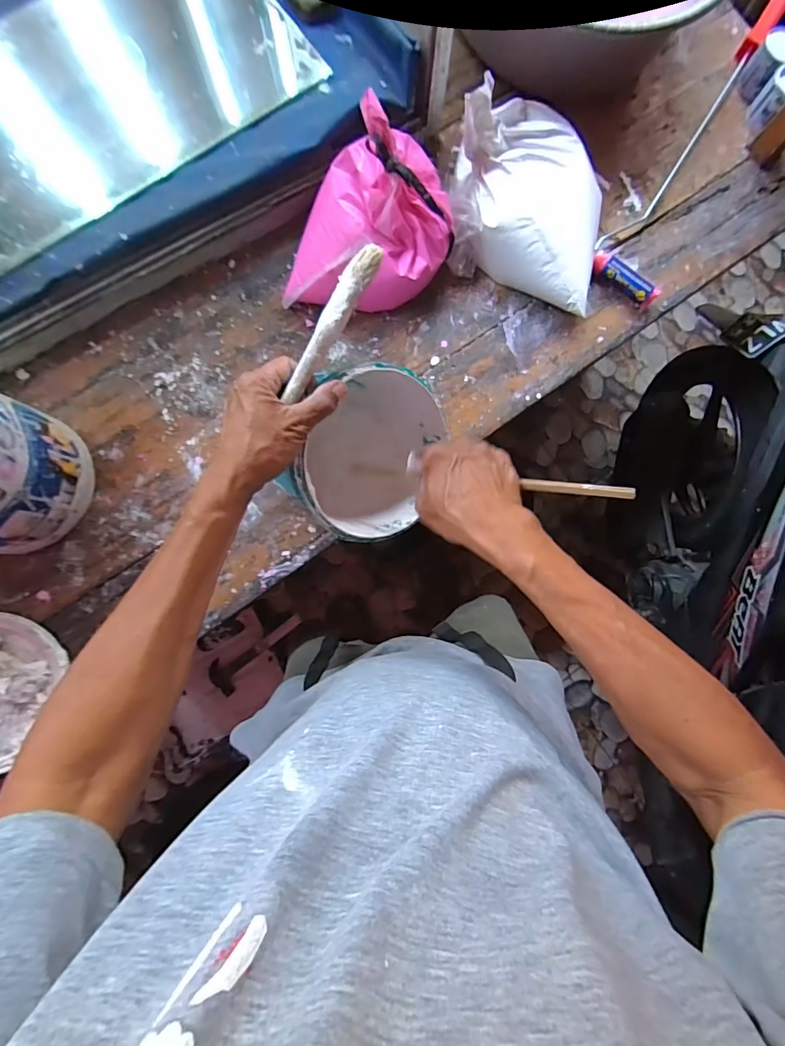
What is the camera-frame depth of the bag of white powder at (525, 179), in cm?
61.0
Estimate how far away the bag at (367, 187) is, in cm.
56.4
